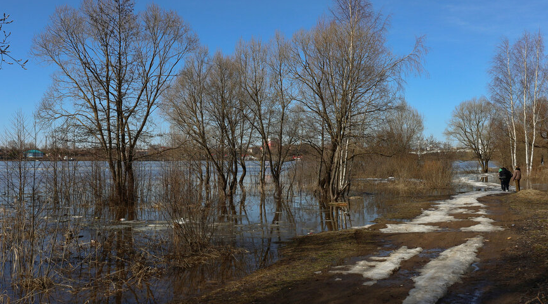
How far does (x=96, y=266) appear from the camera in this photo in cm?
764

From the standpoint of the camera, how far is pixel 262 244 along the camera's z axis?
10.5 meters

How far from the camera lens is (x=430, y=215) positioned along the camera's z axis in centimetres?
1431

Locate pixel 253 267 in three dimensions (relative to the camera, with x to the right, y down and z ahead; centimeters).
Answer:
(-43, 239, 832)

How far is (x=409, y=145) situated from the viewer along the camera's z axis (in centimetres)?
4464

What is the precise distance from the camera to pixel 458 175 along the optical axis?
42.8m

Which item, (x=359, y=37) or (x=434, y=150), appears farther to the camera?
(x=434, y=150)

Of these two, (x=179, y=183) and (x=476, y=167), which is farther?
(x=476, y=167)

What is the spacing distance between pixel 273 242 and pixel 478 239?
4.89 metres

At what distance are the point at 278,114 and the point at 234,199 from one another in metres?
7.55

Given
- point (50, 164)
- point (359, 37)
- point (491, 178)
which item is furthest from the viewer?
point (491, 178)

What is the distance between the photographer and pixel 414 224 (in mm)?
12554

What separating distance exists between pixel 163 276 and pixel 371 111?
14.2 m

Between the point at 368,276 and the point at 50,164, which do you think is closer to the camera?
the point at 368,276

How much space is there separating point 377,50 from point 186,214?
13.2 m

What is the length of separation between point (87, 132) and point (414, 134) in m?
40.6

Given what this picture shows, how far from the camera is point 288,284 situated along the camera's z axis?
22.2 feet

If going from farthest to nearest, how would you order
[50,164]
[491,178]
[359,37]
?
1. [491,178]
2. [359,37]
3. [50,164]

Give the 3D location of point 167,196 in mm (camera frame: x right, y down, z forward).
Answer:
(-2478, 1019, 9223)

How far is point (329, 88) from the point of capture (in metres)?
19.6

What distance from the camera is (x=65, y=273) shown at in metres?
7.51

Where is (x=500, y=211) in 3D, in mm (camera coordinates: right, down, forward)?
(7740, 2069, 14511)

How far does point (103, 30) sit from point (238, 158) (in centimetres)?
1363
